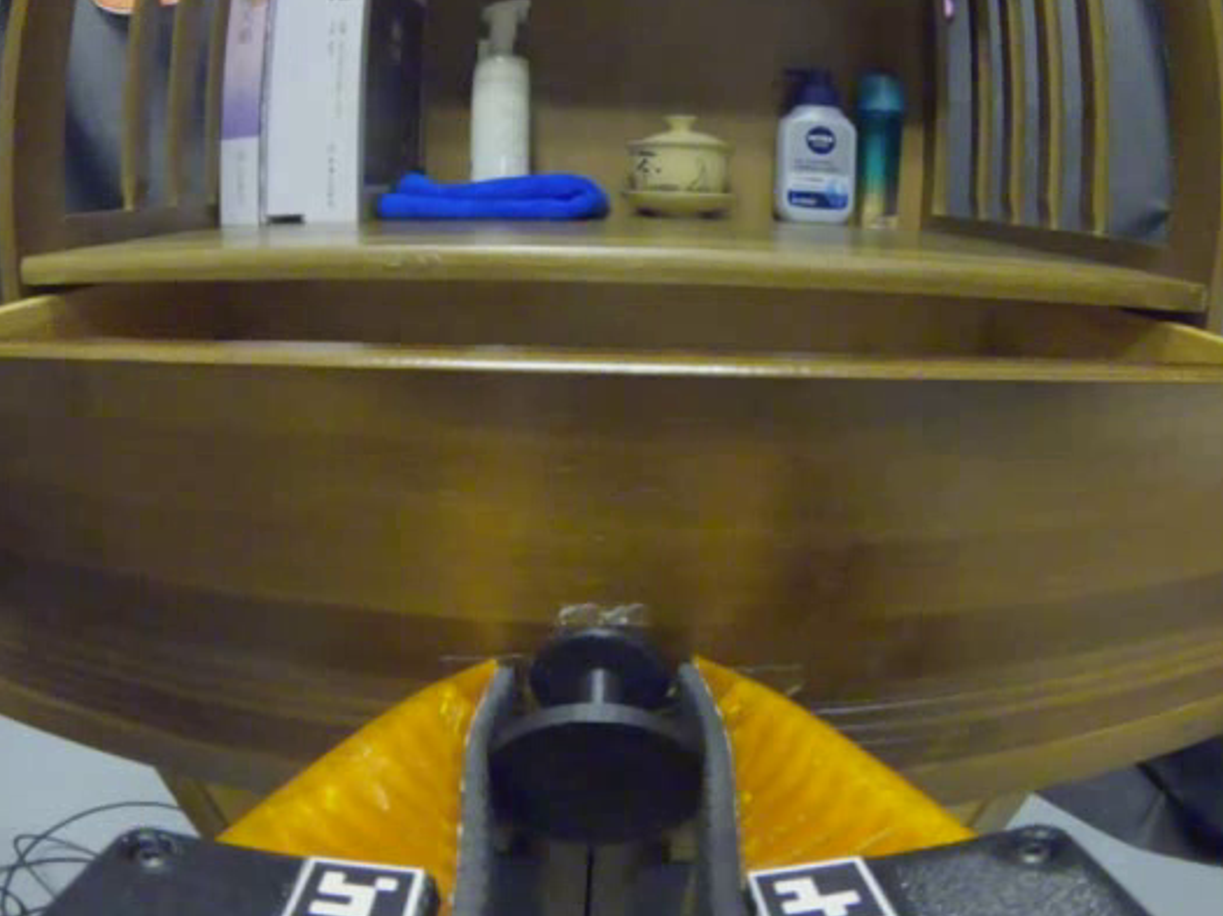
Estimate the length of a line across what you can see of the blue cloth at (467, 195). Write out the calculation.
Actual span ≈ 14.0 cm
Opposite edges: (383, 195), (604, 195)
Apparent span = 604 - 383 = 221 px
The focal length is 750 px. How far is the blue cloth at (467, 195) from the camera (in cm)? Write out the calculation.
Depth = focal length * actual span / apparent span = 750 * 14.0 / 221 = 47.5 cm
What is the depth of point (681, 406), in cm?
13.6
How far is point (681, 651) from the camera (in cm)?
14.8
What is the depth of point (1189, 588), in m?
0.153
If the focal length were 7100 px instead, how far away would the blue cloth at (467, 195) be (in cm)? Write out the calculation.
Depth = focal length * actual span / apparent span = 7100 * 14.0 / 221 = 449.8 cm
